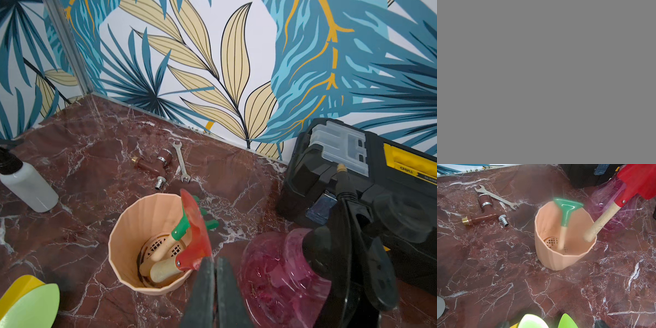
The brown tap fitting at <481, 217> sideways from the fingers: how far? In millimetres, please. A rough figure will do. Answer in a sentence.
The sideways correction needed to align the end effector with the brown tap fitting at <481, 217> is 193 mm to the left.
How far is the brown tap fitting at <481, 217> beyond where the jaws currently end, along the gripper axis? In millimetres, please. A rough figure will do. Answer in a sentence.
The forward distance from the fingertips along the approach axis to the brown tap fitting at <481, 217> is 317 mm.
